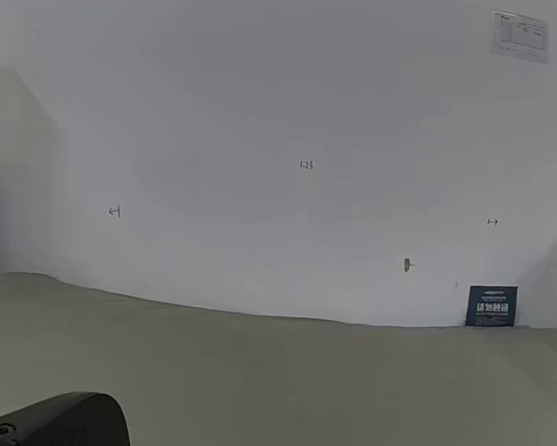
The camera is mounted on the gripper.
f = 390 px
the point at x=293, y=129 camera distance (centimetres)	117
the point at x=304, y=218 depth (centimetres)	119
the point at x=60, y=54 depth from viewpoint (centimetres)	126
3D dist the point at x=60, y=257 to the point at x=304, y=218 (centimetres)	93
